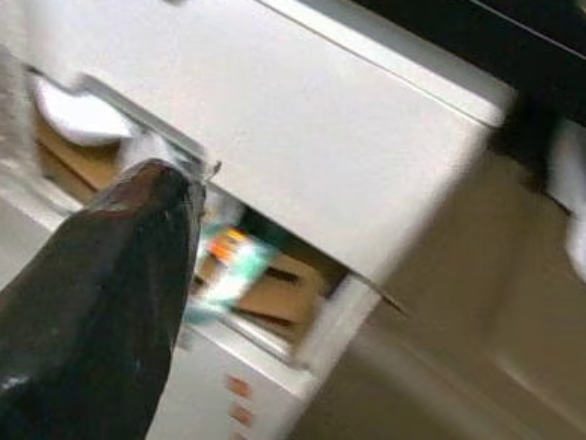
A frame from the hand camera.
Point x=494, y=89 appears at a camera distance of 13 in.
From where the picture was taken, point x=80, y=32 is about 17 in away.
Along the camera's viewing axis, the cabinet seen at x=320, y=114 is 15 in out.
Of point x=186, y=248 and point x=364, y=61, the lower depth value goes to point x=186, y=248.
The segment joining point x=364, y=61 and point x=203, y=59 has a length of 5 in.
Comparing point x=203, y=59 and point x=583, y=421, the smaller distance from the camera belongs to point x=583, y=421.
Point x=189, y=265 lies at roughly 4 in from the camera.
